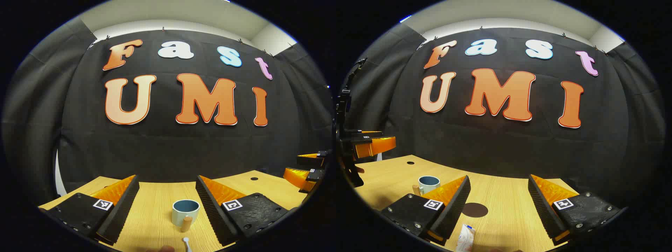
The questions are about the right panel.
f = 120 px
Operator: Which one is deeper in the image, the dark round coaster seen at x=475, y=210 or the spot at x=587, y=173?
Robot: spot at x=587, y=173
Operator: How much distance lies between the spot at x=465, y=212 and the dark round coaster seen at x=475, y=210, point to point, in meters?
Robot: 0.039
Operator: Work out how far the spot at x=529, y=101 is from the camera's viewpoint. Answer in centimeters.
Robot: 55.7
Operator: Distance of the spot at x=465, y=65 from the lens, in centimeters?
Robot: 60.7
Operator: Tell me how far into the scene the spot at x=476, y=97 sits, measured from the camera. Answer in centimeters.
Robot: 58.3
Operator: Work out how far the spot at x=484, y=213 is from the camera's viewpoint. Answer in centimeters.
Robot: 27.0
